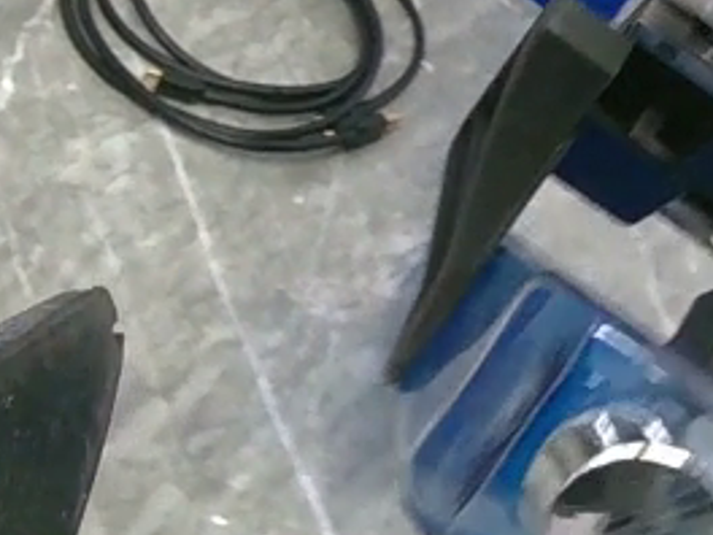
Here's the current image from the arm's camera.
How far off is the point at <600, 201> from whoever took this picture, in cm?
33.7 centimetres.
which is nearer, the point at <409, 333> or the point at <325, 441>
The point at <409, 333>.
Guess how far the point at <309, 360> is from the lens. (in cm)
47.6 centimetres.
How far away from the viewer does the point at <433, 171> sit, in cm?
56.5 centimetres.
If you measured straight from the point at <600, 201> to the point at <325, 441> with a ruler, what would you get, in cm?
16.9 centimetres.
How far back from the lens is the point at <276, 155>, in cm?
53.0 centimetres.
